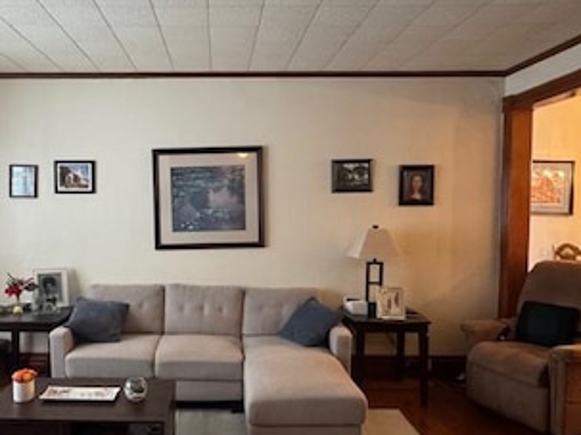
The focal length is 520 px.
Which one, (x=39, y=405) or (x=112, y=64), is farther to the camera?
(x=112, y=64)

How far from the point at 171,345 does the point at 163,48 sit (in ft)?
7.29

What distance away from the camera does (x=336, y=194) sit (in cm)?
468

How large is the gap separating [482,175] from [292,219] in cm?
171

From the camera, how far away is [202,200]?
4513mm

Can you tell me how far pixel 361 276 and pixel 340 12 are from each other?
236cm

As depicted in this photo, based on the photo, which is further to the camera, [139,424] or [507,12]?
[507,12]

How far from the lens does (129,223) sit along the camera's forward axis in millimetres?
4449

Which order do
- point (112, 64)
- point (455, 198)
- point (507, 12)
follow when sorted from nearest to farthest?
point (507, 12) → point (112, 64) → point (455, 198)

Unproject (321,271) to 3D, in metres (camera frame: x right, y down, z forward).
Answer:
(0.23, 0.48, 4.68)

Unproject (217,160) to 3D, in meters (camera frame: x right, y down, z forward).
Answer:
(-0.67, -0.50, 4.51)

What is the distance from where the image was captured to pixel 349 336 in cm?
380

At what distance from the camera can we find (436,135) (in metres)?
4.78

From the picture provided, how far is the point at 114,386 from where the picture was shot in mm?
2847

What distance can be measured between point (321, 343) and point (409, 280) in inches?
47.9

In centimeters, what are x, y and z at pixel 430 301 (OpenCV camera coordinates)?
(119, 75, 482)

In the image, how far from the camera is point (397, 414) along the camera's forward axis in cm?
385

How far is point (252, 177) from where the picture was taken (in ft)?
14.9

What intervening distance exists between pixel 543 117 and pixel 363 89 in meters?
1.96

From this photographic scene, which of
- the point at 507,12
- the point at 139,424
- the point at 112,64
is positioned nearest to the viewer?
the point at 139,424

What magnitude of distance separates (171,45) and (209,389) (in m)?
2.52

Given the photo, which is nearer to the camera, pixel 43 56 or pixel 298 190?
pixel 43 56

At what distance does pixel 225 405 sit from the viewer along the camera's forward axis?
3816mm
